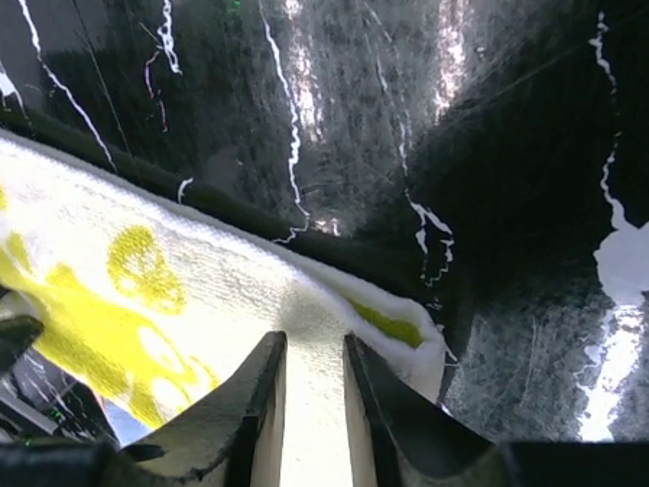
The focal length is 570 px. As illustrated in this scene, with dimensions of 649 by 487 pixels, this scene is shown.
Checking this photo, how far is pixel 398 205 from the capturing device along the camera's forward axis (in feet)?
0.378

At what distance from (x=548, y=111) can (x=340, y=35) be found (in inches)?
1.45

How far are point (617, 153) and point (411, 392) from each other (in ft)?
0.165

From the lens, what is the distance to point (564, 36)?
0.079 meters

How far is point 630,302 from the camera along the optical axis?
9.9cm

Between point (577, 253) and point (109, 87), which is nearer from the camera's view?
point (577, 253)

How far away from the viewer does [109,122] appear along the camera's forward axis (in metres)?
0.153

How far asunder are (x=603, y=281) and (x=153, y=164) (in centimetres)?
11.3

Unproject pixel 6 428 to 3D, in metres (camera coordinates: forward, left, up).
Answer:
(0.606, 0.349, -0.203)

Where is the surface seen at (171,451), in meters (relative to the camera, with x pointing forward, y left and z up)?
(0.071, 0.020, -0.027)

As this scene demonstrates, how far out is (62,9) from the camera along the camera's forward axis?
0.440ft

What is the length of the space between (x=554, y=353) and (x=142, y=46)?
11.1 centimetres

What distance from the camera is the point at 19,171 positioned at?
0.176 metres

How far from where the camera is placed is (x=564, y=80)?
83mm

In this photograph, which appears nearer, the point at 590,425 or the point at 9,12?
the point at 590,425

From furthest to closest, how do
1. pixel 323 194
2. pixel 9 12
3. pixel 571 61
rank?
pixel 9 12 → pixel 323 194 → pixel 571 61

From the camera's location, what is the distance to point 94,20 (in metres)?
0.130

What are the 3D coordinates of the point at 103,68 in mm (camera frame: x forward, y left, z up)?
(140, 54, 43)

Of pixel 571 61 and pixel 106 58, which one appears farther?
pixel 106 58

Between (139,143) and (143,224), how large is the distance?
0.022 m

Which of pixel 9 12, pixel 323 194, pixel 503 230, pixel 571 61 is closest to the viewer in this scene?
pixel 571 61

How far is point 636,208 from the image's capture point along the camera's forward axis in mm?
88

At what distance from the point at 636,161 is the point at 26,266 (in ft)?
0.694
